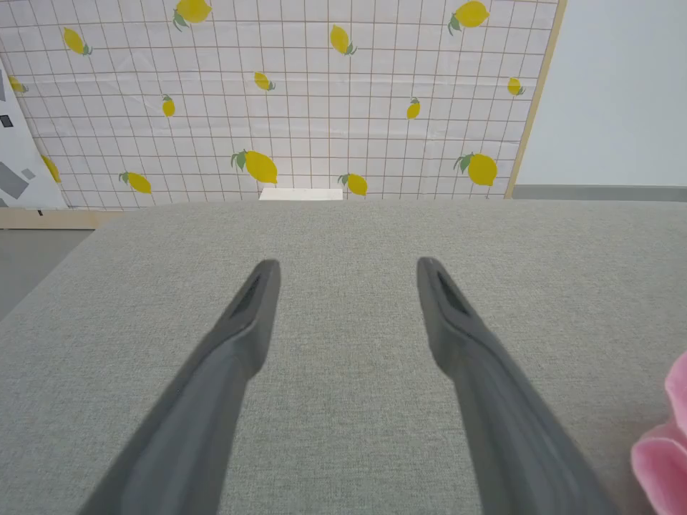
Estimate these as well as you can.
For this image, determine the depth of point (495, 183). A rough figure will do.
Roughly 89 cm.
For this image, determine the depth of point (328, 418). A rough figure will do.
Roughly 21 cm.
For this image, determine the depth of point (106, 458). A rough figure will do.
Roughly 19 cm.
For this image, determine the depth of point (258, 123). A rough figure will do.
Roughly 79 cm.
